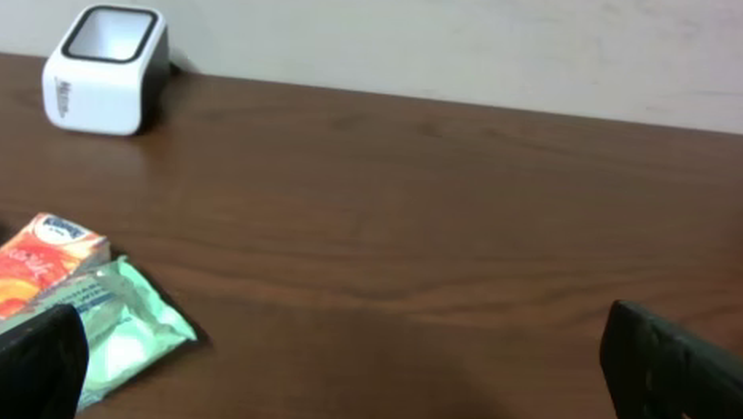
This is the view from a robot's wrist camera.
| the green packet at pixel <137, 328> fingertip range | 7.4 inches. |
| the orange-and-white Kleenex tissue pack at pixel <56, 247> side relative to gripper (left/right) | Left. |
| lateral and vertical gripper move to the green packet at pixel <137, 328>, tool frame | 3.8 inches to the left; 4.1 inches down. |
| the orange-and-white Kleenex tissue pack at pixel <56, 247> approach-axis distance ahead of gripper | 7.1 inches. |
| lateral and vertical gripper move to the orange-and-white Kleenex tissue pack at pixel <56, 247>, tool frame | 6.5 inches to the left; 3.8 inches down. |
